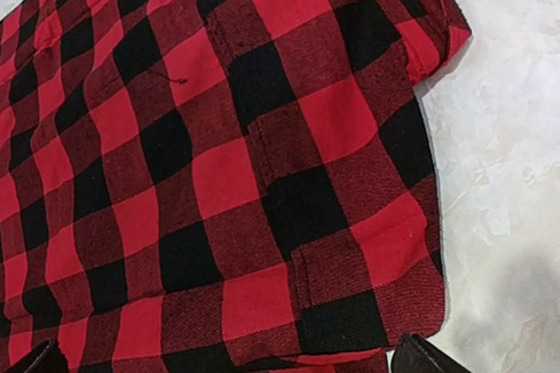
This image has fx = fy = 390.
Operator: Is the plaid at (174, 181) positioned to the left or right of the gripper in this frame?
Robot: left
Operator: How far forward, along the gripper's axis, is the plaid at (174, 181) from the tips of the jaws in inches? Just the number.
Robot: 6.4
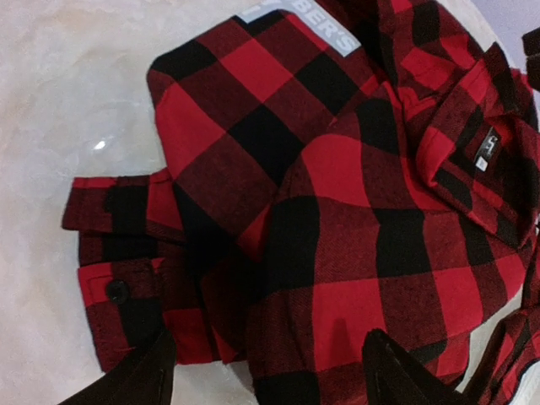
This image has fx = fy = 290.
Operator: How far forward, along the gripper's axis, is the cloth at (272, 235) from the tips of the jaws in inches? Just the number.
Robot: 1.6
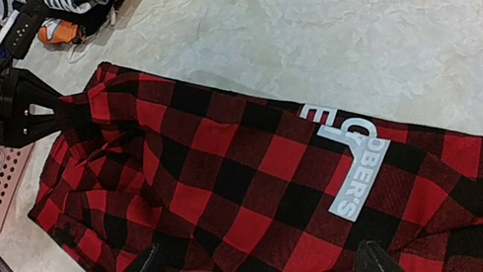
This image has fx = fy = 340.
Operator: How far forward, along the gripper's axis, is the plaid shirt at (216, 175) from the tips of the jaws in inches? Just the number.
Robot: 7.9
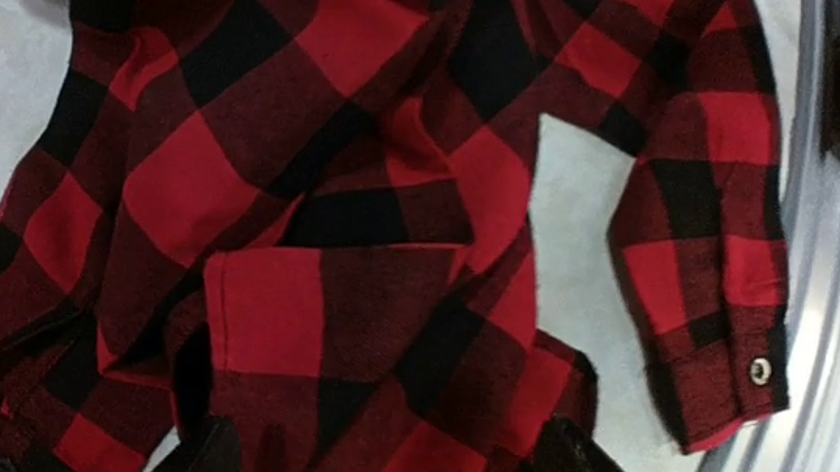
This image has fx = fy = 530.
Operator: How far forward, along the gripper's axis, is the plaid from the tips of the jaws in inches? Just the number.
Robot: 2.9
